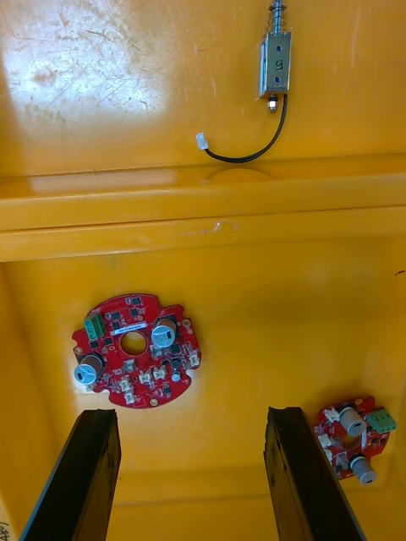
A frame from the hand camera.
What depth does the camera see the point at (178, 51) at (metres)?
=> 0.189
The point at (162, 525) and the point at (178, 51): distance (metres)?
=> 0.379
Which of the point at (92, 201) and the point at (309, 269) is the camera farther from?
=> point at (309, 269)
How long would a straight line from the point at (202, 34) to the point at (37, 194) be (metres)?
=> 0.128
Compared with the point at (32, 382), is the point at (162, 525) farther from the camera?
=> Yes
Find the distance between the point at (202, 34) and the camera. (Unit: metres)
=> 0.186
